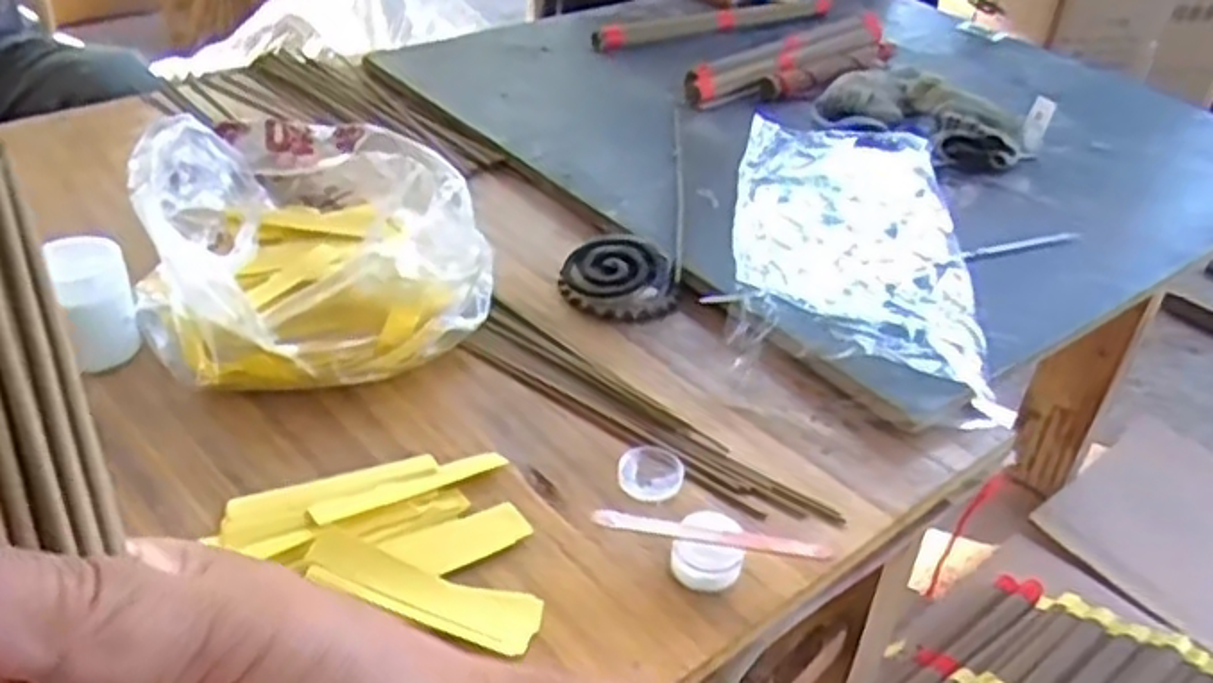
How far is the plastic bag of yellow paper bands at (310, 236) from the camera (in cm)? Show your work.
Edge pixels: (136, 286), (493, 286)
Actual size: about 23.8 cm
Size in pixels = 493 - 136 = 357 px
Focal length: about 1030 px
Distance from the camera = focal length * actual size / size in pixels = 1030 * 23.8 / 357 = 68.7 cm
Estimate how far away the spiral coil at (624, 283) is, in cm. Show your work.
Edge pixels: (556, 281), (674, 280)
Actual size: about 8.3 cm
Size in pixels = sqrt((674 - 556)^2 + (281 - 280)^2) = 118 px
Distance from the camera = focal length * actual size / size in pixels = 1030 * 8.3 / 118 = 72.4 cm
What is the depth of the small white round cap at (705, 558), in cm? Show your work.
Edge pixels: (708, 509), (708, 593)
Actual size: about 4.4 cm
Size in pixels = 593 - 509 = 84 px
Distance from the camera = focal length * actual size / size in pixels = 1030 * 4.4 / 84 = 54.0 cm
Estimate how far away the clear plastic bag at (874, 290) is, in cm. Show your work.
Edge pixels: (756, 113), (1010, 426)
Actual size: about 30.9 cm
Size in pixels = sqrt((1010 - 756)^2 + (426 - 113)^2) = 403 px
Distance from the camera = focal length * actual size / size in pixels = 1030 * 30.9 / 403 = 79.0 cm
